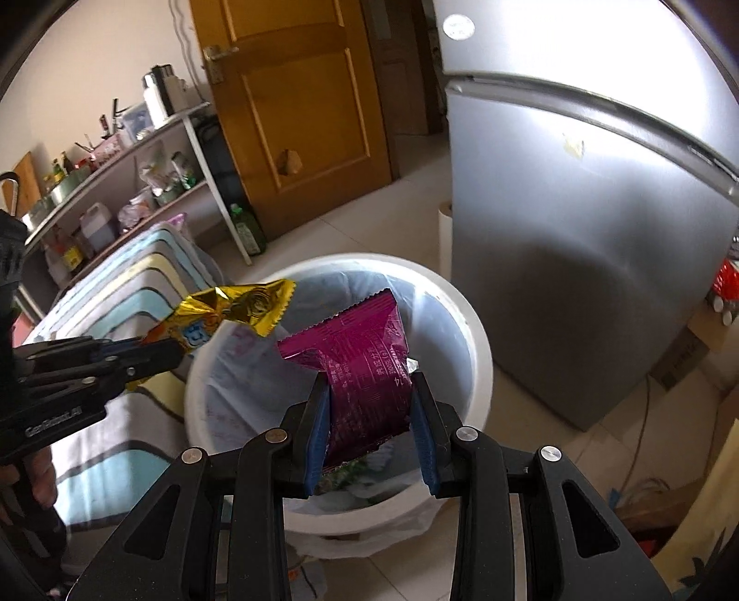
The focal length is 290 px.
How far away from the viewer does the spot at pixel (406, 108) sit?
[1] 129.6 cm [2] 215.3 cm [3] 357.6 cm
2

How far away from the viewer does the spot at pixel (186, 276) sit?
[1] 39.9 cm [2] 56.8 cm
1

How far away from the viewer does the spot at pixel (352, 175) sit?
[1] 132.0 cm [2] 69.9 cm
1

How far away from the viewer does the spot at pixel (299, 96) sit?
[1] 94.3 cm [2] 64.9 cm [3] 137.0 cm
1

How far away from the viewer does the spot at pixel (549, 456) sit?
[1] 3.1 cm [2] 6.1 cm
2

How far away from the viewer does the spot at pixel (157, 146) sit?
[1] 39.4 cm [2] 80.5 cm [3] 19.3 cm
2

